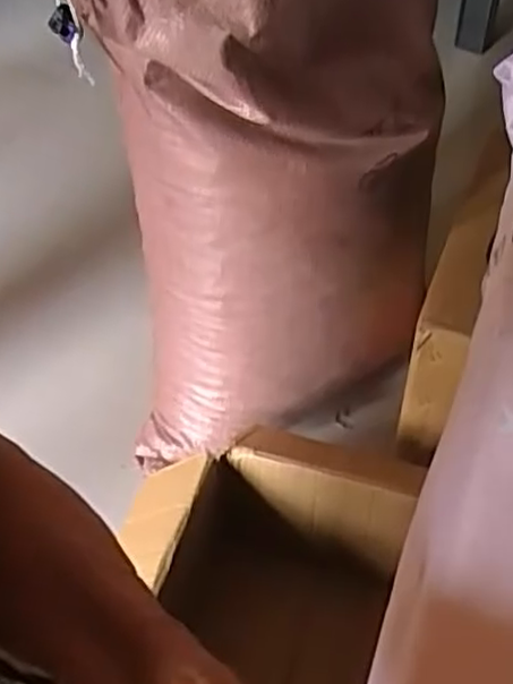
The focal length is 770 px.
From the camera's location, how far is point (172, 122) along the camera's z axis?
643mm

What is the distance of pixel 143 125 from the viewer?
25.85 inches

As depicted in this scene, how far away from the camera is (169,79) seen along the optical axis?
0.61 m

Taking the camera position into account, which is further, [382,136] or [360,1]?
[382,136]

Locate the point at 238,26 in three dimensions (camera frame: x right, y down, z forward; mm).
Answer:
(-13, -221, 526)

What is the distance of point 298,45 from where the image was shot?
1.892 feet

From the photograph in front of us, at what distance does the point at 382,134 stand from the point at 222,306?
0.24m

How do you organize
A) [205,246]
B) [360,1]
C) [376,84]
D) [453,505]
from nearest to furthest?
[453,505]
[360,1]
[376,84]
[205,246]

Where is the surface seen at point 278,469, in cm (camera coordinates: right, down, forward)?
(2.3, 12.6, 77.8)

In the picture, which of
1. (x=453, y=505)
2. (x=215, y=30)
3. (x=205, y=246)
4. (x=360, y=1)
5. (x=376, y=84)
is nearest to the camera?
(x=453, y=505)

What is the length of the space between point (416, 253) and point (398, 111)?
0.15 meters

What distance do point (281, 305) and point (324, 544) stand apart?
0.26m

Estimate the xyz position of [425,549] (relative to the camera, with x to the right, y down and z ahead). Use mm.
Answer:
(76, 93, 345)

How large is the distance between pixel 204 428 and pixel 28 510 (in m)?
0.58

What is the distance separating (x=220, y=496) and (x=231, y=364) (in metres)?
0.14

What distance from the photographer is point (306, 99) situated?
1.995 ft

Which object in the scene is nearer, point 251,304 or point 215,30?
point 215,30

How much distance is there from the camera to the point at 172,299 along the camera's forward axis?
821mm

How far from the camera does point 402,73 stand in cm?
66.2

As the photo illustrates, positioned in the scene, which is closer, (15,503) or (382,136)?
(15,503)

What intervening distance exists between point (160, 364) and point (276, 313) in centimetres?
18.8

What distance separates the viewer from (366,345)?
872mm

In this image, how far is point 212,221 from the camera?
2.349ft
